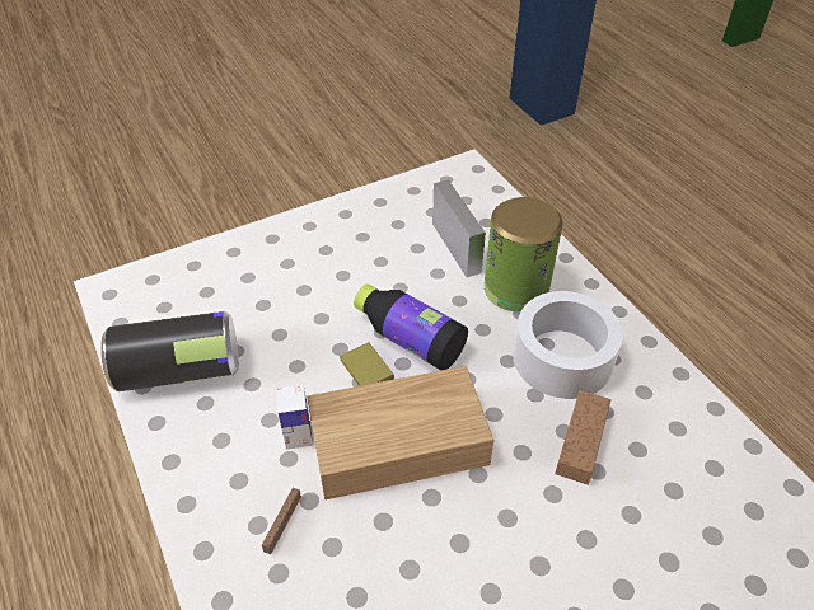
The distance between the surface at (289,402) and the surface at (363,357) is 12 centimeters.
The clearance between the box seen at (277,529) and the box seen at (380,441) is 2 centimeters.
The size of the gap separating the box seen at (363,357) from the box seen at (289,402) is 6 centimeters.
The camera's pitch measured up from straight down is 43 degrees.
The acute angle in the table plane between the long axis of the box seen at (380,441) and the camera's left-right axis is 13 degrees.
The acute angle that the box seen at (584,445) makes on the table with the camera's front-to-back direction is 22 degrees.
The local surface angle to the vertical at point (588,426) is 90 degrees.
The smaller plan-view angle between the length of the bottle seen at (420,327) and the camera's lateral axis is 38 degrees.
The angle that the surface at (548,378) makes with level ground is 90 degrees.
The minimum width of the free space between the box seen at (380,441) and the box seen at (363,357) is 2 centimeters.
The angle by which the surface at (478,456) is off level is 90 degrees.
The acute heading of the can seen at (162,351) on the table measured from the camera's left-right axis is 10 degrees.
